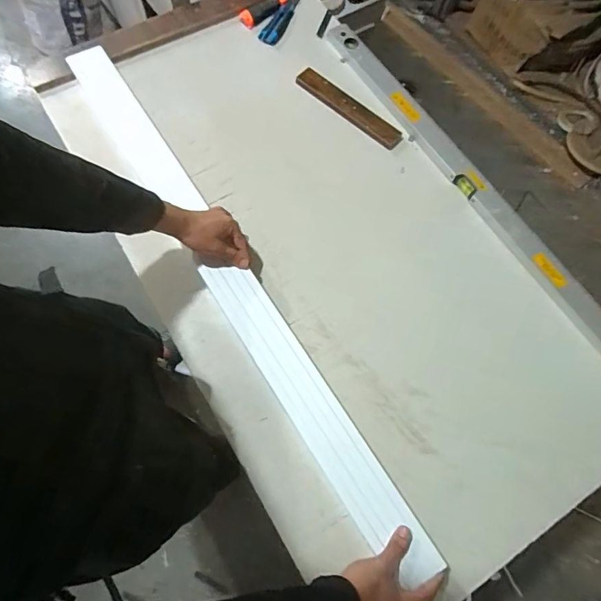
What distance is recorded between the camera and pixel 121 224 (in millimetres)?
587

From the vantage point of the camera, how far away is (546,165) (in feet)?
6.054

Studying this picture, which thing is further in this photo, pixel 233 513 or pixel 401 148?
pixel 233 513

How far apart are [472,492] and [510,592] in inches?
37.41

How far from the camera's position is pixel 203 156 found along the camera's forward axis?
2.758ft

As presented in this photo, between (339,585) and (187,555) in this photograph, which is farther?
(187,555)

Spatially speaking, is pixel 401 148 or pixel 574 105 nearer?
pixel 401 148

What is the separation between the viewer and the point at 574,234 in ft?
5.779

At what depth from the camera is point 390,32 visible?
2214 mm

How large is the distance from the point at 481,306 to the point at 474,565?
0.449 metres

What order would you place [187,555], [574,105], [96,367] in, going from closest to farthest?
[96,367] < [187,555] < [574,105]

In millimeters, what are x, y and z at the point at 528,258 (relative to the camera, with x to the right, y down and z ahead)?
(431, -78, 789)

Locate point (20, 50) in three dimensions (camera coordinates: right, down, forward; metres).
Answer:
(-1.329, -1.178, 1.992)

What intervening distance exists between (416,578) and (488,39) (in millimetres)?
2166

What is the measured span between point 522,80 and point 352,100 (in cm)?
150.6

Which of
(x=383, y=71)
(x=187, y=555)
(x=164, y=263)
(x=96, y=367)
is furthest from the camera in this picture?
(x=187, y=555)

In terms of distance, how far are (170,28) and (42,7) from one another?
3.603ft

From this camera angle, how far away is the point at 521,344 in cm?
77.9

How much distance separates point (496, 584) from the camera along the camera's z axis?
4.247ft

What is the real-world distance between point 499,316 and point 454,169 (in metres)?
0.305

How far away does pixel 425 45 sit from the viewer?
7.098 ft

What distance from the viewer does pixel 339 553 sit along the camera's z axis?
59.0 cm

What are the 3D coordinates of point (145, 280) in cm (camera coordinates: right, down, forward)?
(-27.8, -3.5, 73.8)
